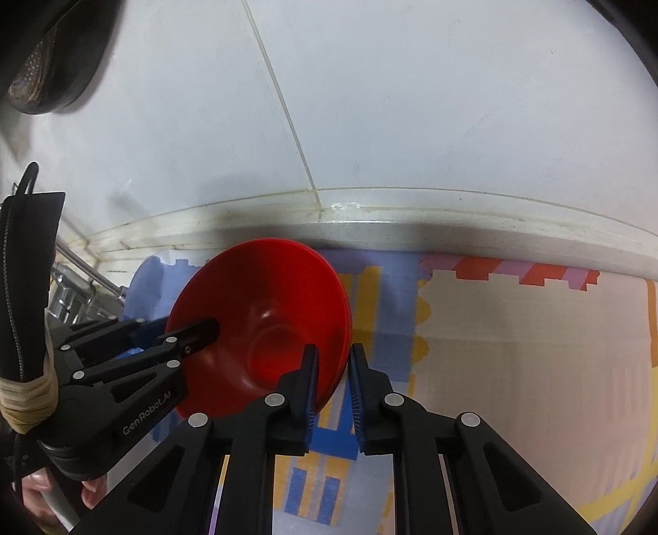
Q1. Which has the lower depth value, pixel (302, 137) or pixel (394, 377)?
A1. pixel (302, 137)

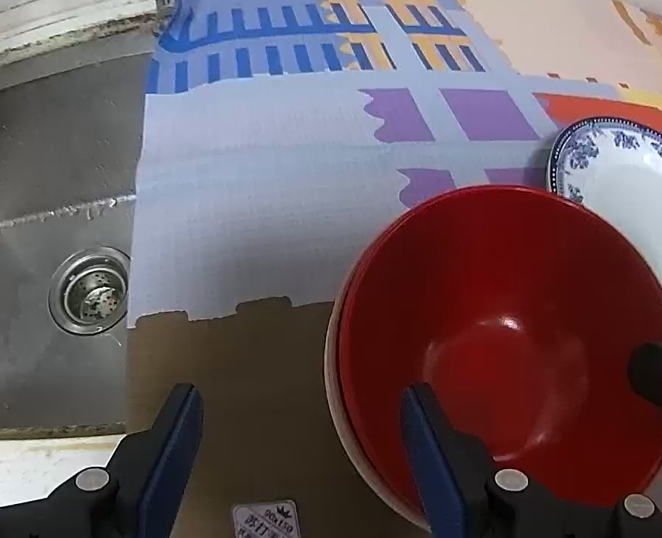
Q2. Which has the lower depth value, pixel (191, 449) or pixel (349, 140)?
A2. pixel (191, 449)

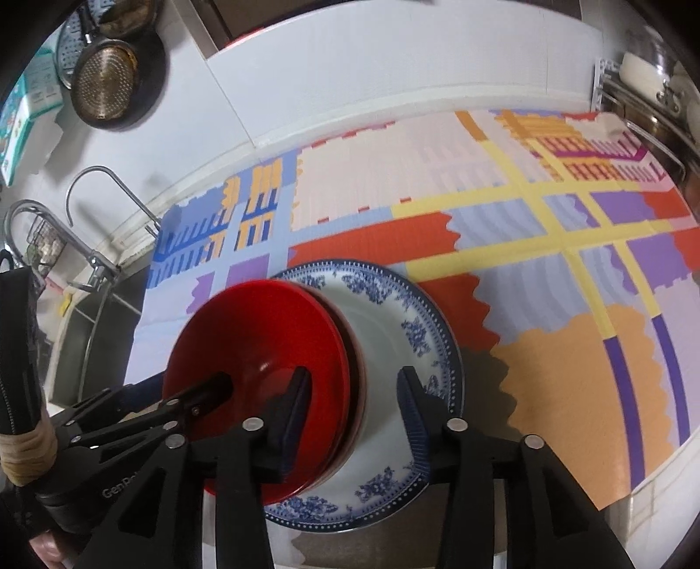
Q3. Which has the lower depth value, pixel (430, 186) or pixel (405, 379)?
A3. pixel (405, 379)

